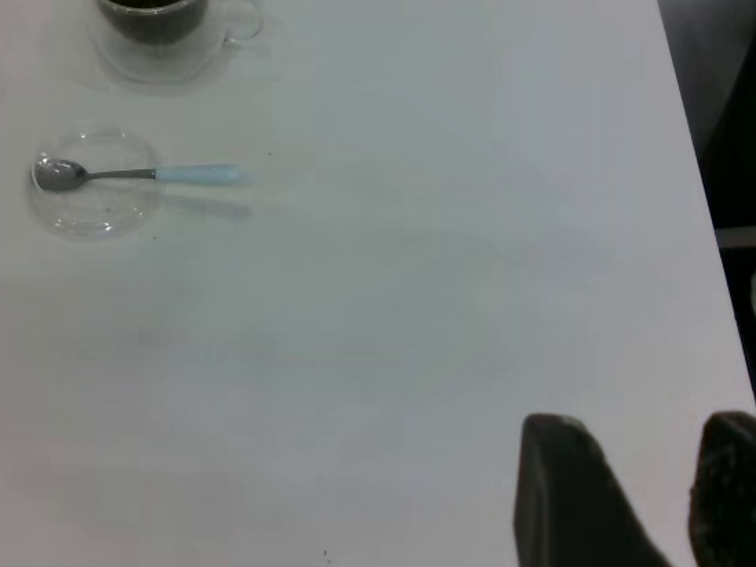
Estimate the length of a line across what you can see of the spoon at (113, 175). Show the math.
Physical size ≈ 13.7 cm
Endpoints: (35, 175), (244, 175)
Size in pixels = 244 − 35 = 209 px
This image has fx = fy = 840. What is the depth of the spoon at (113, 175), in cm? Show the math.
Depth = focal length × physical size / size in pixels = 840 × 13.7 / 209 = 55.1 cm
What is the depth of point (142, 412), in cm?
48.1
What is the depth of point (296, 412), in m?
0.484
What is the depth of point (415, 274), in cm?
53.4
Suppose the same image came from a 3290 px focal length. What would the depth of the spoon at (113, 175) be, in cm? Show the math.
Depth = focal length × physical size / size in pixels = 3290 × 13.7 / 209 = 215.7 cm
